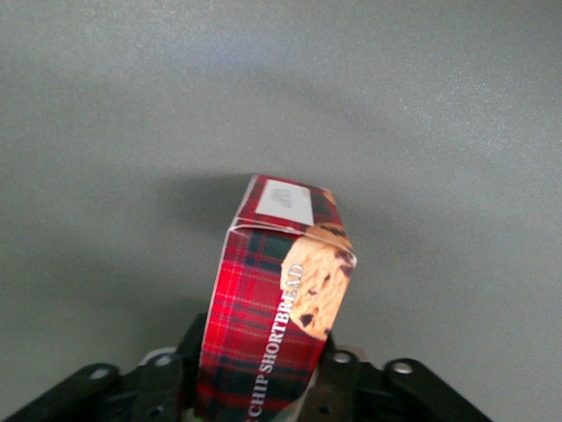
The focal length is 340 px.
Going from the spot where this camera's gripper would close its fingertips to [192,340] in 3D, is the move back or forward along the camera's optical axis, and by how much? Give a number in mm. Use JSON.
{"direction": "back", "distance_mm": 32}

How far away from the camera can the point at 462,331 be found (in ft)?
0.691

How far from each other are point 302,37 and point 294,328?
0.126m

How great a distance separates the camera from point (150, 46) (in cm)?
15.1

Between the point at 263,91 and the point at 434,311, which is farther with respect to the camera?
the point at 434,311

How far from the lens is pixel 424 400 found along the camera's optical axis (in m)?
0.091

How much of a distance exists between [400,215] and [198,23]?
0.452 feet

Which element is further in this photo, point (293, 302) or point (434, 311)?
point (434, 311)

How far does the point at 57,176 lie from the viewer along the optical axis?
0.540 feet

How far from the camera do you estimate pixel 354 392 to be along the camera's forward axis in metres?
0.094

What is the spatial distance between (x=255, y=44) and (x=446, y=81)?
0.093 metres

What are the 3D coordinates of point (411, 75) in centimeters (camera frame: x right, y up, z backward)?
(6.1, 6.7, -16.2)

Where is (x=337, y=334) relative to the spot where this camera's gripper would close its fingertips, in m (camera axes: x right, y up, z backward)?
(0.045, -0.019, -0.042)

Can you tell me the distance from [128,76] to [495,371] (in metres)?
0.272

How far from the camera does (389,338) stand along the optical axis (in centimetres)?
21.0

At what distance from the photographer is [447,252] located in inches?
7.65

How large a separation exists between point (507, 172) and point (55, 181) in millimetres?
230

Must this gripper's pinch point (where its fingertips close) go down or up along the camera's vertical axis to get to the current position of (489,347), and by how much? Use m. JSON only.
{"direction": "down", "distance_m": 0.031}

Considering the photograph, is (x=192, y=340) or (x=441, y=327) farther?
(x=441, y=327)

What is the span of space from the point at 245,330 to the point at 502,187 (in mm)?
157

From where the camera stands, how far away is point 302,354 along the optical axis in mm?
114

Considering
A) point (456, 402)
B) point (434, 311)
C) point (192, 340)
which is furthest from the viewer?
point (434, 311)

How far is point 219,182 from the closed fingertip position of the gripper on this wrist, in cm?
7.3

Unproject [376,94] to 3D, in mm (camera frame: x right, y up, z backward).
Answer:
(45, 58, -164)

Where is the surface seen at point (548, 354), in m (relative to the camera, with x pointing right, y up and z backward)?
(0.168, -0.088, -0.216)

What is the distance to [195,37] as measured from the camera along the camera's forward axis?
151mm

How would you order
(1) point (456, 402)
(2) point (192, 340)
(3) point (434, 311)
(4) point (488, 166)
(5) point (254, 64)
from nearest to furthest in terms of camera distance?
(1) point (456, 402)
(2) point (192, 340)
(5) point (254, 64)
(4) point (488, 166)
(3) point (434, 311)
